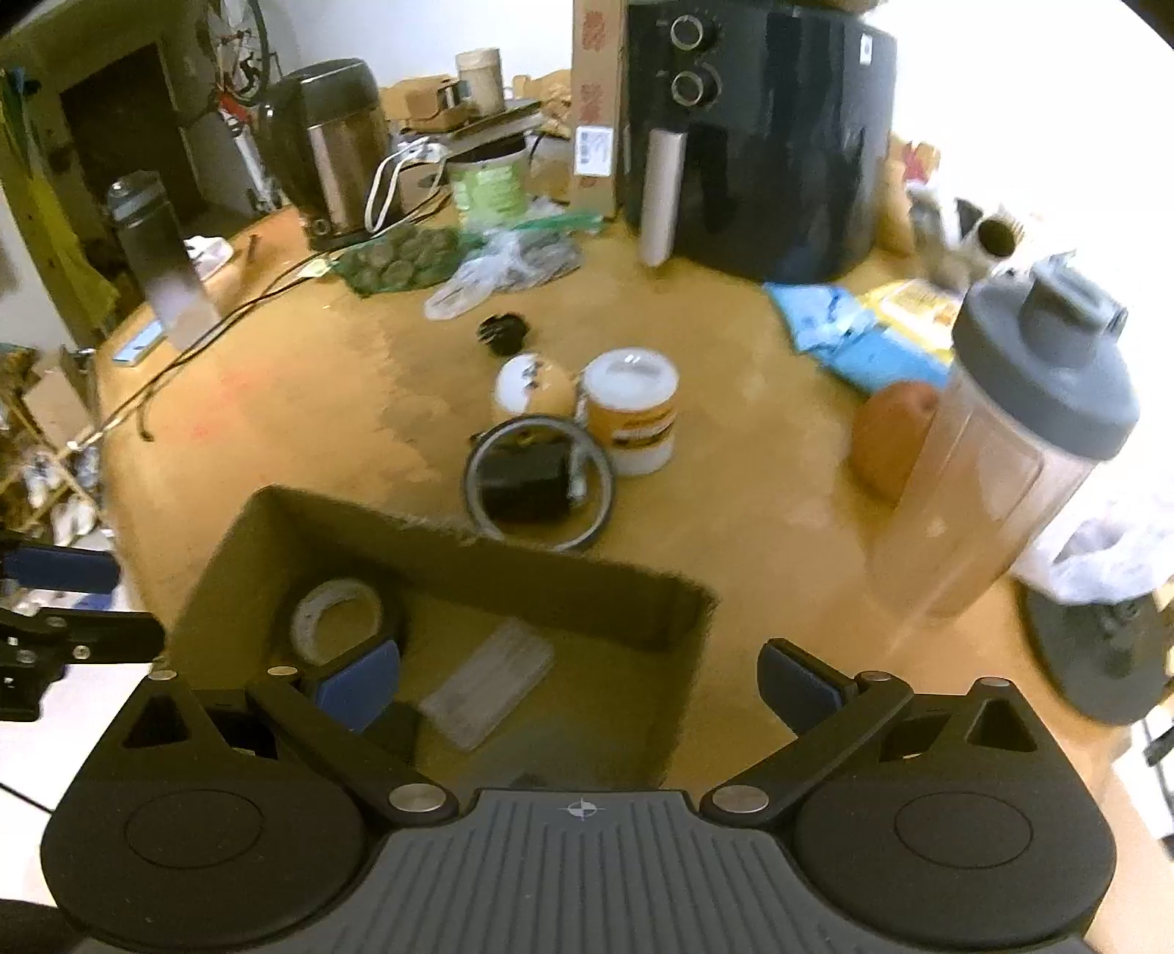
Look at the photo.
### Suppose the lens is sharp at the distance of the black tape roll. Is the shaker bottle at [1006, 470] blurry from being in front of the focus or behind the focus?
in front of the focus

### Would pushing the black tape roll to the left, as seen from the camera, move it toward the dark block at [540, 485]?
no

### Looking from the camera, on which side of the black tape roll would you find the shaker bottle at [1006, 470], left or right?
right

### To remove the shaker bottle at [1006, 470] from the shot by discarding one half, left or right, which half goes?
right

